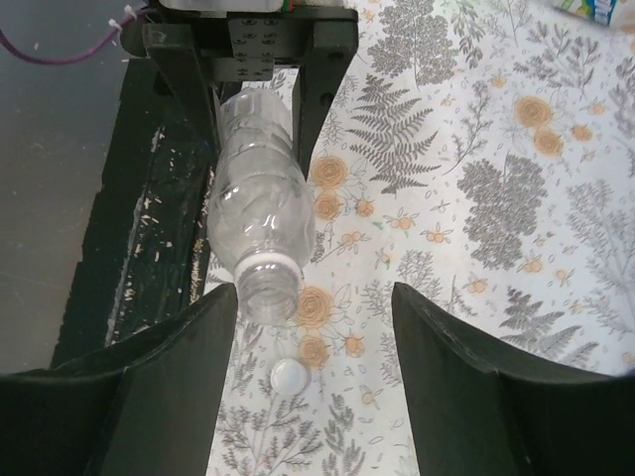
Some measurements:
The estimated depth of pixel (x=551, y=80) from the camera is 441mm.
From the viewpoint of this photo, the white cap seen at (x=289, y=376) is 361mm away.
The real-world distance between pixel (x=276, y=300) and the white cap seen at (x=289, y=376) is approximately 221mm.
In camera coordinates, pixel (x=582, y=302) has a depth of 363mm.
